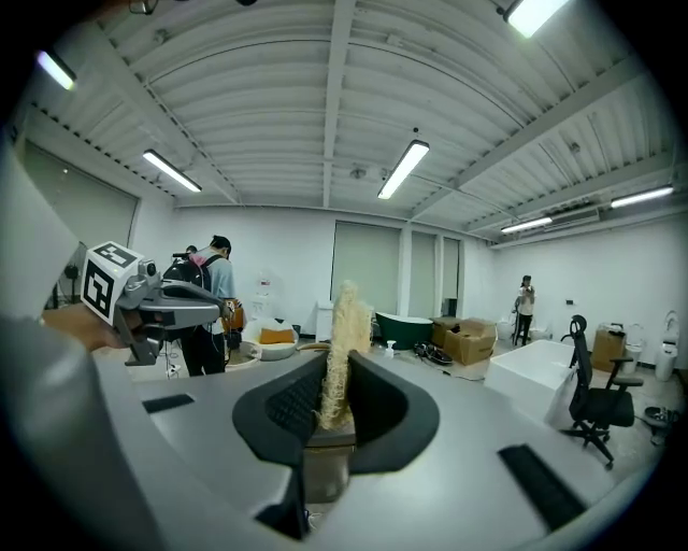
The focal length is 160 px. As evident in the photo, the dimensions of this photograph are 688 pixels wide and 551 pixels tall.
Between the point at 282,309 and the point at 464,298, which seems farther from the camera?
the point at 464,298

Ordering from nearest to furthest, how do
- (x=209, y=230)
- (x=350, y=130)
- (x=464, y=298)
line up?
(x=350, y=130)
(x=209, y=230)
(x=464, y=298)

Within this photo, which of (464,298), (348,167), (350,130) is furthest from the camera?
(464,298)

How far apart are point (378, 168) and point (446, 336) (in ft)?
9.88

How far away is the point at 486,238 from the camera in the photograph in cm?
371.9

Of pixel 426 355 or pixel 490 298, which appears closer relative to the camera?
pixel 426 355

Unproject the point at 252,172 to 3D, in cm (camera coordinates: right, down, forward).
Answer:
(-154.2, -169.3, 220.7)

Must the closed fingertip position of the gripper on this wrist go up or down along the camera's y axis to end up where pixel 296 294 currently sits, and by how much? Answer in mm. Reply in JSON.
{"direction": "down", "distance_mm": 339}

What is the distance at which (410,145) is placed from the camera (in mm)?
1291

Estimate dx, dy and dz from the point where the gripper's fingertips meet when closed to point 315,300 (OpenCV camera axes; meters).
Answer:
(-0.612, 0.474, 3.188)

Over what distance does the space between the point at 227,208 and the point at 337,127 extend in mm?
3087

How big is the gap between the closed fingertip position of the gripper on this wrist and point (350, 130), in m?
2.15

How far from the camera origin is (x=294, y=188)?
2.81 metres

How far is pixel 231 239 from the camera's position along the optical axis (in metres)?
3.08

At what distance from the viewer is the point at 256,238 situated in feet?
10.39

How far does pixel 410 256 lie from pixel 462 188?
73.01 inches

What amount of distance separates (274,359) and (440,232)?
4500 mm

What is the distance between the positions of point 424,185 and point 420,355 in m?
2.92

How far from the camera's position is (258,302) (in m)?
2.79

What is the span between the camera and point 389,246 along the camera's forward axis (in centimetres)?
368.4

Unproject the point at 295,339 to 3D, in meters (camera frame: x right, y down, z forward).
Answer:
(-0.849, 1.083, 2.569)

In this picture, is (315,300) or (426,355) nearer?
(426,355)

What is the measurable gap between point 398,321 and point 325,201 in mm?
2609

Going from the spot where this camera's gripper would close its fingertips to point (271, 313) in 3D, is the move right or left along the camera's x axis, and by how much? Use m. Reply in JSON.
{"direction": "left", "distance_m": 1.416}

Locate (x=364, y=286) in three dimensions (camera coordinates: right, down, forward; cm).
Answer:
(42.8, 25.5, 355.7)

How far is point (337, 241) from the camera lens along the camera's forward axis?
11.440 feet

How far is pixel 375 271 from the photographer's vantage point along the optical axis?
3.61 metres
